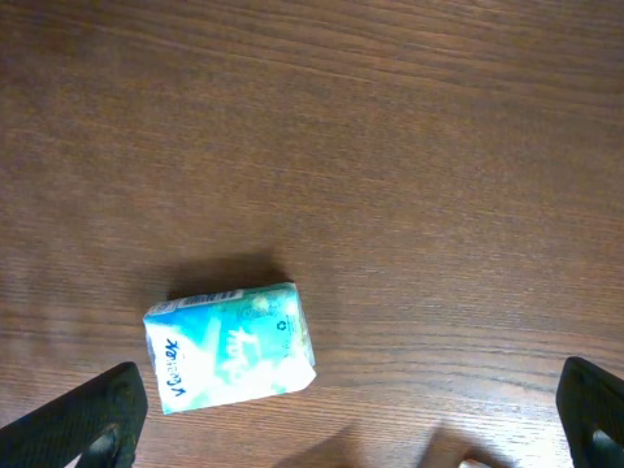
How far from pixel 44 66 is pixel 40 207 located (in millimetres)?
71

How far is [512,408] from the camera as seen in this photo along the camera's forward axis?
0.23 metres

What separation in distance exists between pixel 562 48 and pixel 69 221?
0.923ft

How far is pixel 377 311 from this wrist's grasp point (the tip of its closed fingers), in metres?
0.14

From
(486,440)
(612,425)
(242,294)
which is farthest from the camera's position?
(486,440)

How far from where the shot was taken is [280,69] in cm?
22.4

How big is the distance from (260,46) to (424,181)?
0.368ft

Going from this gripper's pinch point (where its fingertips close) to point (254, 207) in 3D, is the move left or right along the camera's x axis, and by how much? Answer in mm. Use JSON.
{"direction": "left", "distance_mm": 39}

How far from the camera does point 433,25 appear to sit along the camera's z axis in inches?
8.67

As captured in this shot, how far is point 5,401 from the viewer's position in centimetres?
24.1

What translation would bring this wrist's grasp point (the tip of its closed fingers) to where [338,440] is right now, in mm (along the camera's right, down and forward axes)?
(7, 83, 144)

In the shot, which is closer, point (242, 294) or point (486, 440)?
point (242, 294)

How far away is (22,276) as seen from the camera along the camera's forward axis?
0.24 meters

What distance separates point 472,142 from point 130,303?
0.670ft

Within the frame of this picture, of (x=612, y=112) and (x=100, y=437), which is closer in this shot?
(x=100, y=437)

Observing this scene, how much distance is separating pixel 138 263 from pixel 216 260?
4.1cm

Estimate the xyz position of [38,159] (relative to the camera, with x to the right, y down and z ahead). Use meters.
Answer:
(-0.140, -0.039, 0.231)

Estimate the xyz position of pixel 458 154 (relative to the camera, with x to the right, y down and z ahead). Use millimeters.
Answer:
(81, -44, 225)

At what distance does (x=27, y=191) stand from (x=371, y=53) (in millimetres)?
193

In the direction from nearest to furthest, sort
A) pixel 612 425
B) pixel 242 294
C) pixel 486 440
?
pixel 612 425
pixel 242 294
pixel 486 440

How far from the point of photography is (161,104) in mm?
227

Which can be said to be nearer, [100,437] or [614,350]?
[100,437]

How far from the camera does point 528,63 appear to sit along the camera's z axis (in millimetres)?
220

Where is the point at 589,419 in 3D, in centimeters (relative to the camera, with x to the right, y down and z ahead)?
(5.6, 3.7, 7.9)

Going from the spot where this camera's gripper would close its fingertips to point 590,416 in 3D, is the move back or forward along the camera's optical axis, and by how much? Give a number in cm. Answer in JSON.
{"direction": "back", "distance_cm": 1.7}

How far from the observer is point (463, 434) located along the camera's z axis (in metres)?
0.24

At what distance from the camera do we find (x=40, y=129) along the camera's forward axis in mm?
230
